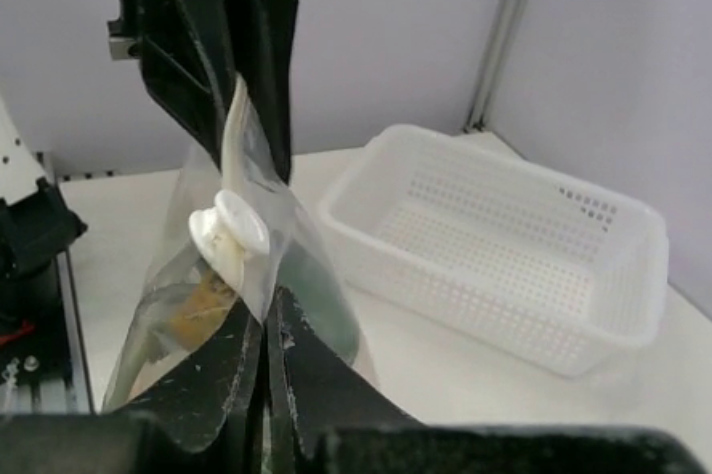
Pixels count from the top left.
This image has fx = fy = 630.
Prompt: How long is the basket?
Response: I'd put the basket at 356 millimetres.

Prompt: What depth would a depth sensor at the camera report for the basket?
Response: Its depth is about 807 millimetres.

